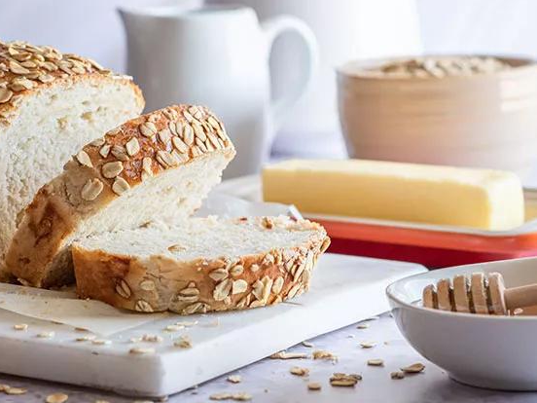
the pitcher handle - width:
2.7 cm.
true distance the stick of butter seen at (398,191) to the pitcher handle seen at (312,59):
19.3 cm.
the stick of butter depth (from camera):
81.9 cm.
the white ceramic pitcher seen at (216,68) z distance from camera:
94.1 cm.
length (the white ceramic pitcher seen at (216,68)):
10.0 cm.
